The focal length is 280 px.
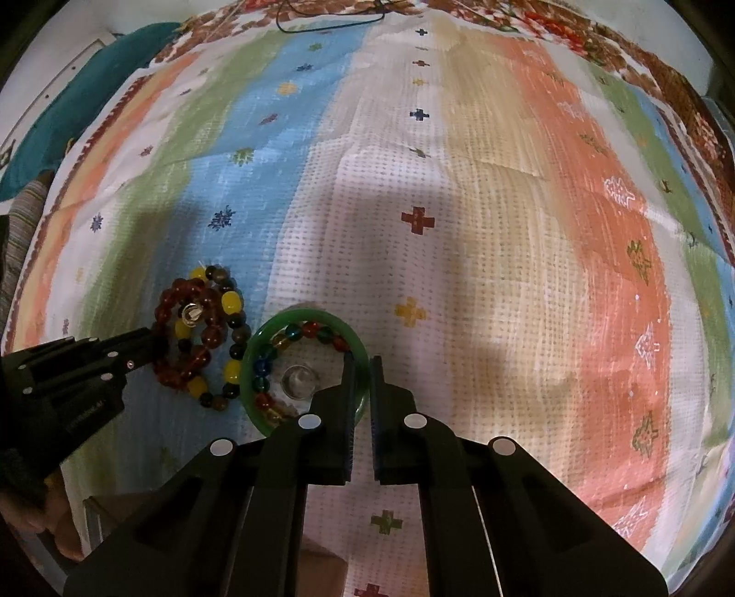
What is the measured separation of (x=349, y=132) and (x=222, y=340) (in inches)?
6.84

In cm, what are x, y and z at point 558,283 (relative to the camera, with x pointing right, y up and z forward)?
(11.6, 1.0, 14.2)

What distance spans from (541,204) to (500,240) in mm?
50

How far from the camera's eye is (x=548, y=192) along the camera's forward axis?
16.2 centimetres

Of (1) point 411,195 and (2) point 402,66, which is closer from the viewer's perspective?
(1) point 411,195

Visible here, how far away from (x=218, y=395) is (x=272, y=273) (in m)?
0.08

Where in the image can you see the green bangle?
[262,340]

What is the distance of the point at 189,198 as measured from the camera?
19.0 centimetres

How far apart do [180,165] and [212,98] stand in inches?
4.90

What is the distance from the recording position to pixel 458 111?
194mm

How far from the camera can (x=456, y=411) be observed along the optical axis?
0.13m

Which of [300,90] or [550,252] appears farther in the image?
[300,90]

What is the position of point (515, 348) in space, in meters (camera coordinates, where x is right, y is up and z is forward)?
(0.079, -0.026, 0.135)

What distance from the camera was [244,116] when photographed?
219 millimetres

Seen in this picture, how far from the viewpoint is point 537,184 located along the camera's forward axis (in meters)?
0.16

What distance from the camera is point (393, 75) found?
22.0cm

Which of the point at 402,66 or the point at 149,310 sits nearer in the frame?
the point at 149,310

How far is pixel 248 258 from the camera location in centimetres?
16.5
